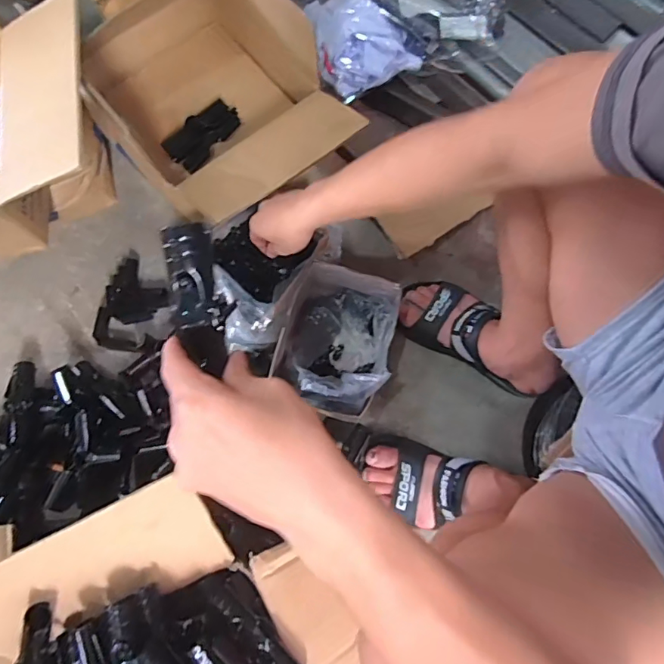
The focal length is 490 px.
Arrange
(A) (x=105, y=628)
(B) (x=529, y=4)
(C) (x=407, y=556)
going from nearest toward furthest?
(C) (x=407, y=556), (A) (x=105, y=628), (B) (x=529, y=4)

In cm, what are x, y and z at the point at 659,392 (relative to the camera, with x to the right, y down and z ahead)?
(31.2, 5.4, 50.0)

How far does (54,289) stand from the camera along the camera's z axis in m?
0.789

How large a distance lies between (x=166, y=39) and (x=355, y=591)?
35.58 inches

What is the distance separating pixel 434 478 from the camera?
2.311 ft

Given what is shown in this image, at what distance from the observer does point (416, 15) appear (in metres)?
0.747

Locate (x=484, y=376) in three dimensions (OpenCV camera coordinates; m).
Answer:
(0.231, 0.063, 0.778)

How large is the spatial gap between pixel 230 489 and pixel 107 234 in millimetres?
673

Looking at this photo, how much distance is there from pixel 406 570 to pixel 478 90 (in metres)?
0.814

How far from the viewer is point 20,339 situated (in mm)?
776

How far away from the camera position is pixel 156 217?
32.33 inches

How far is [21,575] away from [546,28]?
1.118 meters

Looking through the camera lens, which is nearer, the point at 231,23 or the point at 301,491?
the point at 301,491

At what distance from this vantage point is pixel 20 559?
0.526 meters

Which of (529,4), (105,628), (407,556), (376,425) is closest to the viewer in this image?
(407,556)

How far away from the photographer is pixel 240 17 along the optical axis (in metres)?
0.762

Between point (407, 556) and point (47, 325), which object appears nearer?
point (407, 556)

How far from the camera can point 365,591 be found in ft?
0.891

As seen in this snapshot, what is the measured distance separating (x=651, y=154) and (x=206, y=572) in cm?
58.6

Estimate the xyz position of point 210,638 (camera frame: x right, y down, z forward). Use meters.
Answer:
(-0.130, 0.318, 0.543)

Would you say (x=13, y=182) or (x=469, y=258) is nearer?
(x=13, y=182)

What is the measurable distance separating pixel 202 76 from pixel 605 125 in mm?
701

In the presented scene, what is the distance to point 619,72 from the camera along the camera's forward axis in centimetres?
30.2
